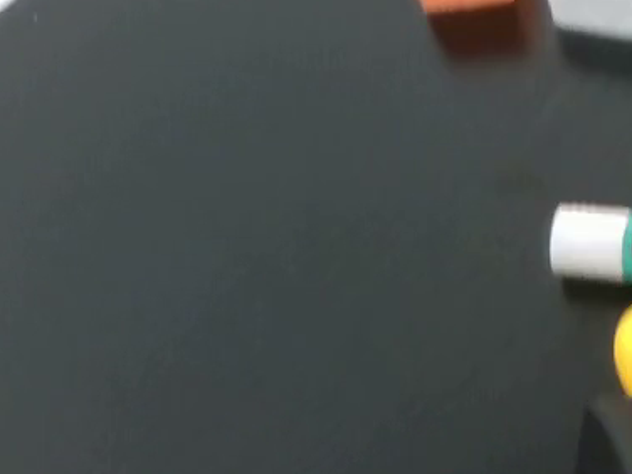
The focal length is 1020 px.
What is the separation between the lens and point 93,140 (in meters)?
0.452

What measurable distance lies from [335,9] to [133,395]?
189 mm

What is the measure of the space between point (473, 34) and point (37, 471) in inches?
9.15

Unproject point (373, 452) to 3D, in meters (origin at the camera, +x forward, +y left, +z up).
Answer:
(0.321, -0.018, -0.067)

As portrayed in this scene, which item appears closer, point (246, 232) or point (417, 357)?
point (417, 357)

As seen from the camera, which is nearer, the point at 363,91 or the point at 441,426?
the point at 441,426

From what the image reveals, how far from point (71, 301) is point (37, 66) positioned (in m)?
0.152

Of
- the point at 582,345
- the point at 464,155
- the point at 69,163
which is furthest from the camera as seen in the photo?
the point at 69,163

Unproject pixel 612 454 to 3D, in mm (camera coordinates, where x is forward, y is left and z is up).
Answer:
(104, -29, -22)

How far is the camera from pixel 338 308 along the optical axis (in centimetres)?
35.4

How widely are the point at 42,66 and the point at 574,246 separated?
0.293 metres

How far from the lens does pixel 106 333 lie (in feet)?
1.270

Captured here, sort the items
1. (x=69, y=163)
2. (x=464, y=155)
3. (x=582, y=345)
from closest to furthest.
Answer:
(x=582, y=345), (x=464, y=155), (x=69, y=163)

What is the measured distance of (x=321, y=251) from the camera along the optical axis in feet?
1.217

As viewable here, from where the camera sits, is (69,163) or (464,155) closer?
(464,155)

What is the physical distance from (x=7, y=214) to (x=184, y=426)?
15.1 cm

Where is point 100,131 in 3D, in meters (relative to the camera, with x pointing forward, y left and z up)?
(0.454, 0.097, 0.047)

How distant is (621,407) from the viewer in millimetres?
112

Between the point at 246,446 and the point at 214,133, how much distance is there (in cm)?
14.4

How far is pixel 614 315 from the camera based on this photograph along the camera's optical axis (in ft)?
1.040

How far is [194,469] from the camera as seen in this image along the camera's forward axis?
1.118 feet

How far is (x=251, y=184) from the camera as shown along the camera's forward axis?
0.402 m

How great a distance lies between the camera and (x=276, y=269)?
0.374 metres
